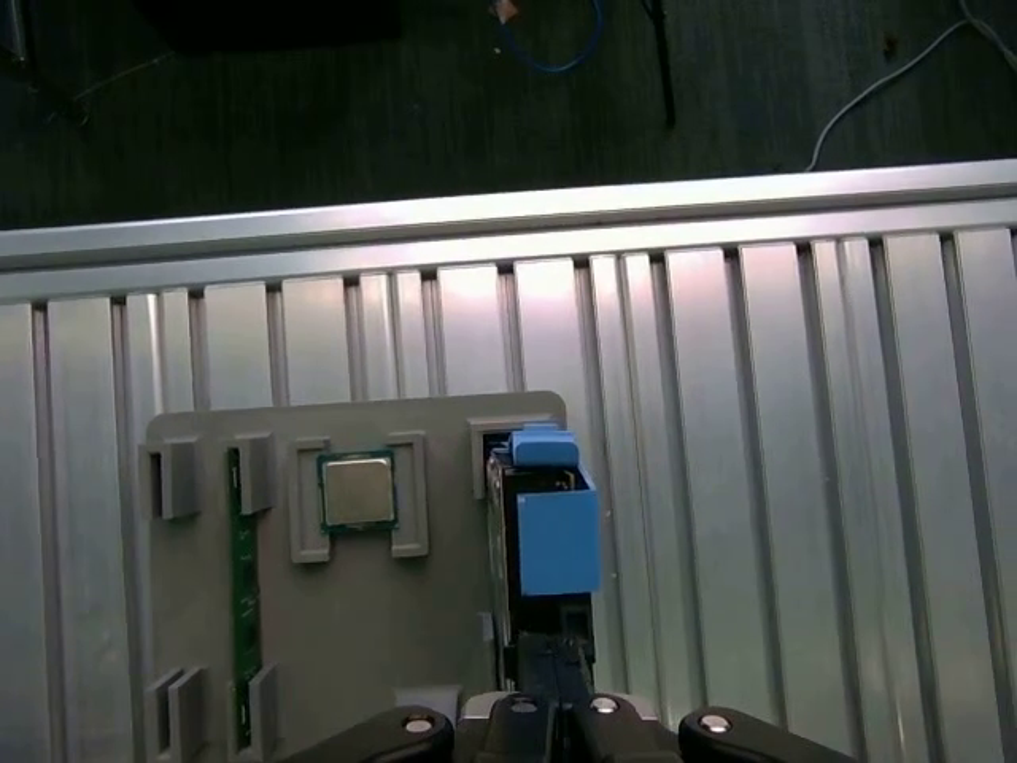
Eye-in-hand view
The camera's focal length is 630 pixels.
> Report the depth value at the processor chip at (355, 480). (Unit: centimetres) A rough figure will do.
29
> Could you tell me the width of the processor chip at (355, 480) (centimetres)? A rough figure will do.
3
